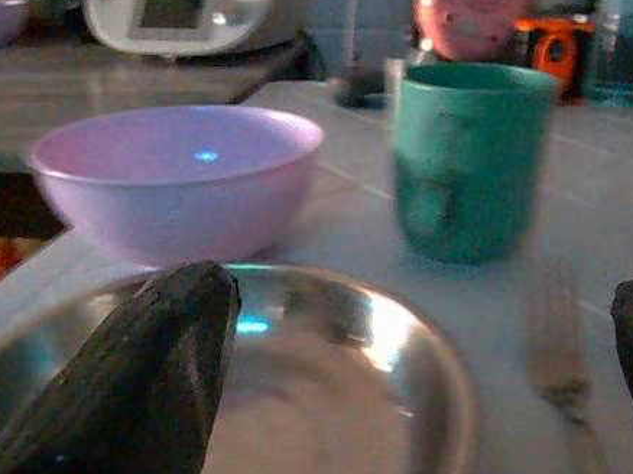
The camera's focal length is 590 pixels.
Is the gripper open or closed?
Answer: The gripper is open.
Can you tell how far the point at (123, 204) is from the camera, in metres? A rough figure will do.
Answer: 0.25
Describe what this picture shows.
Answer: A slightly blurry close view of a light-coloured surface holding a lilac bowl, a green cup, a shiny metal plate and a fork, with dark gripper fingers at the edges and other kitchen items behind.
Is the plate at (334, 414) located more distant from the camera compared to the point at (195, 74)? (Y/N)
Answer: N.
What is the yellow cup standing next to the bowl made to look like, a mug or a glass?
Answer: The cup next to the bowl is green, not yellow, and it looks like a mug.
What's the distance from my viewpoint to the point at (185, 454), in metres? A rough figure will do.
Answer: 0.08
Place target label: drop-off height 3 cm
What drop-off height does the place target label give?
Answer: The label gives a drop-off height of 3 cm.
